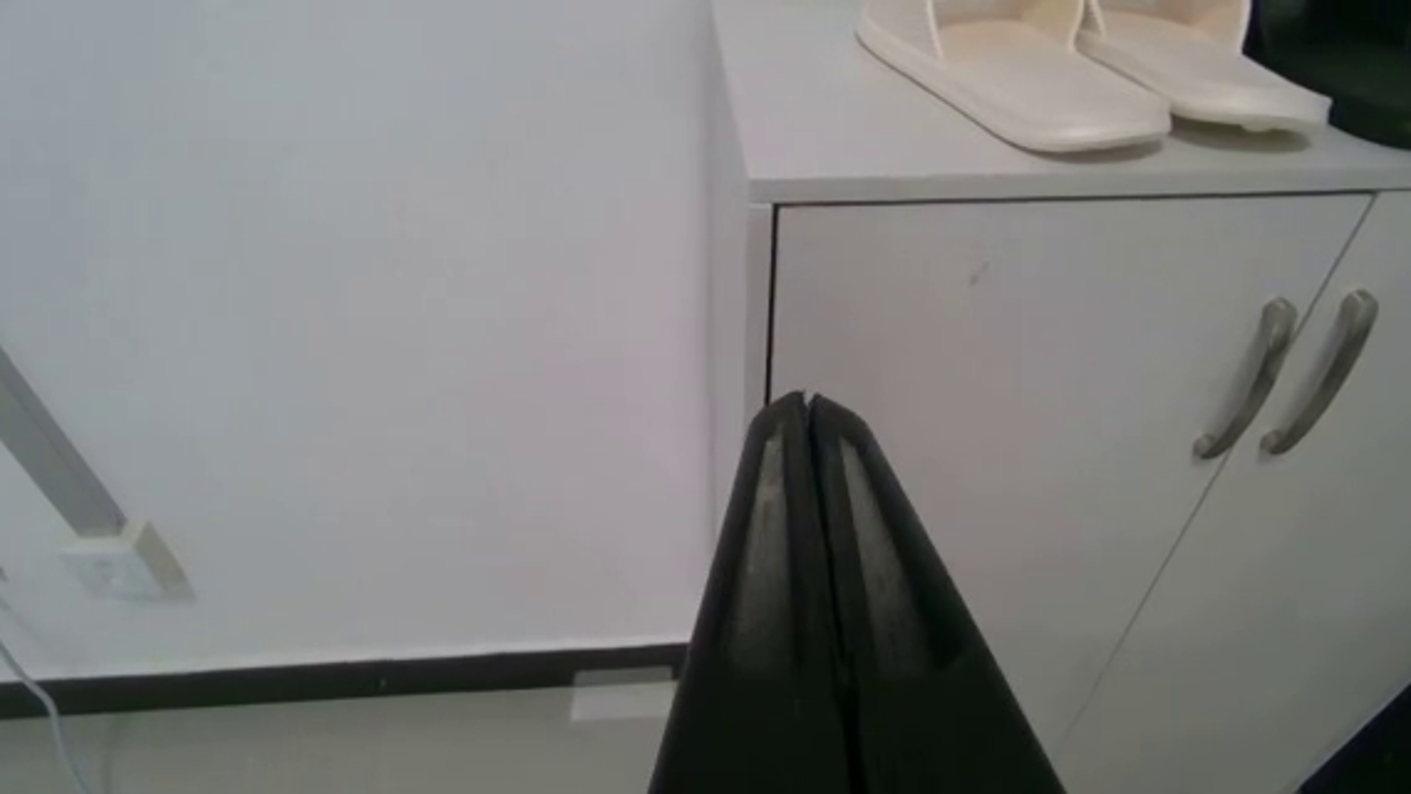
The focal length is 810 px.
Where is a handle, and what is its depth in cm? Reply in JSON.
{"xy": [1357, 311], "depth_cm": 38.2}
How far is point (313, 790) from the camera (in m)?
0.94
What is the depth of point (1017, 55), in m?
0.38
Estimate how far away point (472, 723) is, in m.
1.00
